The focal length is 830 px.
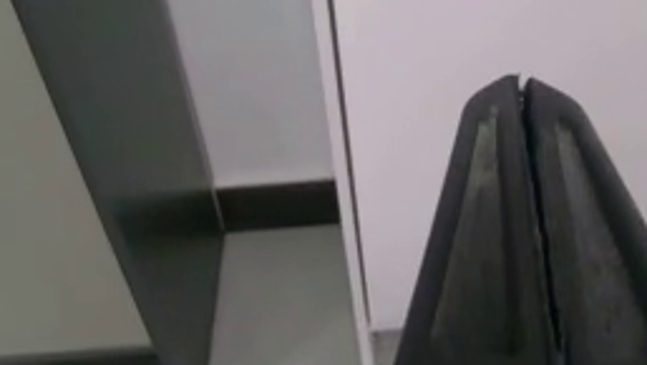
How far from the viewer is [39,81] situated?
21.86 inches

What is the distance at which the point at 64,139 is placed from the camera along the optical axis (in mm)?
590

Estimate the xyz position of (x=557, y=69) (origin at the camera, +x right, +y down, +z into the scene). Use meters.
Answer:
(0.160, -0.078, 0.549)

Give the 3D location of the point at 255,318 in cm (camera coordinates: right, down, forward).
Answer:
(-7.2, 14.9, 94.4)

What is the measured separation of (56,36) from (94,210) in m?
0.138

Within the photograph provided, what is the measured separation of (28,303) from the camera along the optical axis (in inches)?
28.25

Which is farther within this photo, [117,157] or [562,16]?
[117,157]

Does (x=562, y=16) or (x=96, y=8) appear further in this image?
(x=96, y=8)

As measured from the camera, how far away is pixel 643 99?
573mm

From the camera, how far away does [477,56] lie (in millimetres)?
541

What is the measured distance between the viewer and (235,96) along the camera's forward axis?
0.929 metres

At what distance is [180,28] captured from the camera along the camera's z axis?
86.8 centimetres

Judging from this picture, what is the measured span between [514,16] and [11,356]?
1.737 feet

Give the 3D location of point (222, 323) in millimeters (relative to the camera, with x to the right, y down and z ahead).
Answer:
(-107, 154, 947)

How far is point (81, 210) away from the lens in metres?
0.640

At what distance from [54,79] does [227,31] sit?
328 millimetres

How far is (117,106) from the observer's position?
67.7cm

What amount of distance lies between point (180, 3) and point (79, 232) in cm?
29.2

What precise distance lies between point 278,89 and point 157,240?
9.33 inches

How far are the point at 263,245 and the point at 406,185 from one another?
0.431 metres
